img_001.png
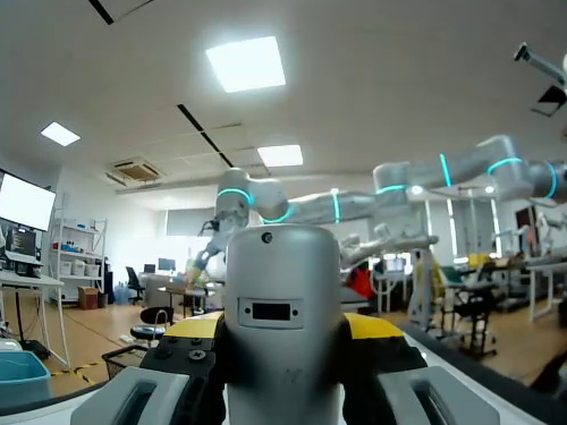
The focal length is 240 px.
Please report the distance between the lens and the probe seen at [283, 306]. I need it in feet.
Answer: 0.3 feet
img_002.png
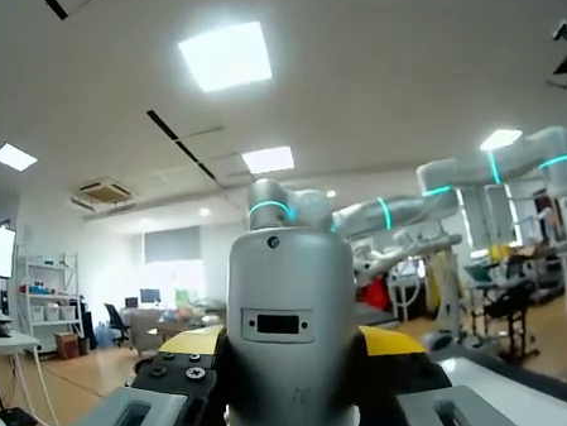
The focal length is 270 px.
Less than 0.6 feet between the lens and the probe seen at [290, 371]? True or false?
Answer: true
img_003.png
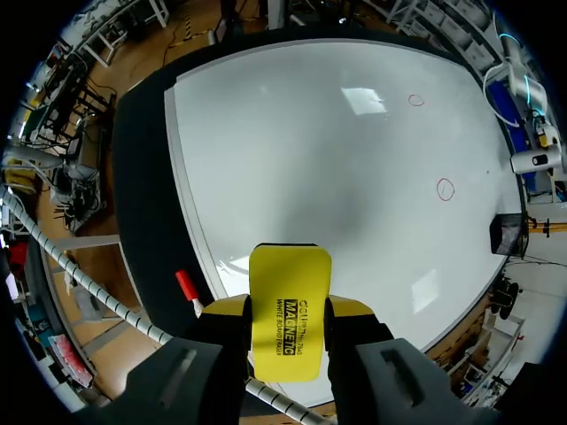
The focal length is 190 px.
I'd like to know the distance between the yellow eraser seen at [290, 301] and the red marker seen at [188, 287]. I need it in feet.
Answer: 0.5 feet
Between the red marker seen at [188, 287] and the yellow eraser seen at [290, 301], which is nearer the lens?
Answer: the yellow eraser
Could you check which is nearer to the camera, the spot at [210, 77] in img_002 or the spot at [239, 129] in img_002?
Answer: the spot at [210, 77] in img_002
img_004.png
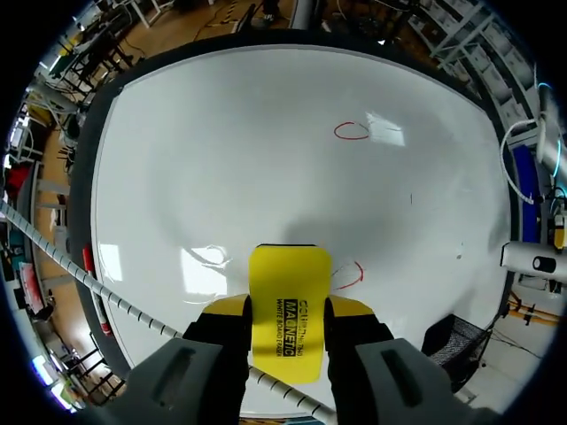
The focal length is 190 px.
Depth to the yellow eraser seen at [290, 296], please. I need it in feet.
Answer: 0.3 feet
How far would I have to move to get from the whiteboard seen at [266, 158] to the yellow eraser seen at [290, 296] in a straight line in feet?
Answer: 0.4 feet
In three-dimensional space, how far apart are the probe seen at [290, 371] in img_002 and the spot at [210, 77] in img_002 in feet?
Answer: 7.1 feet
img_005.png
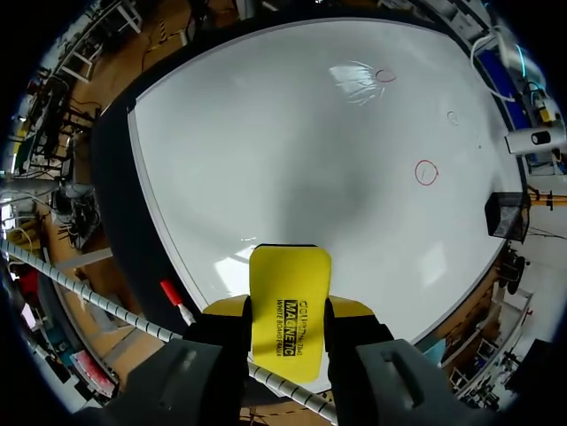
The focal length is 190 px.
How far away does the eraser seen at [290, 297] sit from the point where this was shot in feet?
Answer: 0.3 feet
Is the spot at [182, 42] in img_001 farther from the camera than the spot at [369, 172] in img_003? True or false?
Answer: true
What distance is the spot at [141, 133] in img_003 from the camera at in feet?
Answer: 0.6 feet
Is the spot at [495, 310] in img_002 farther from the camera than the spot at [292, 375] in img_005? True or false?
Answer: true
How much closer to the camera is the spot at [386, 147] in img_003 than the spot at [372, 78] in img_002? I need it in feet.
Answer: 6.2 feet
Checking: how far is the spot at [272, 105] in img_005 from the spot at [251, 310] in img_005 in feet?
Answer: 0.7 feet
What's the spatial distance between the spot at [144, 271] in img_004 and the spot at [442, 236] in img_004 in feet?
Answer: 1.3 feet
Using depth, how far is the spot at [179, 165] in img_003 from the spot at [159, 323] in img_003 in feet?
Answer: 0.7 feet
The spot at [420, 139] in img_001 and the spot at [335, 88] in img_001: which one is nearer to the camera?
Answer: the spot at [335, 88] in img_001
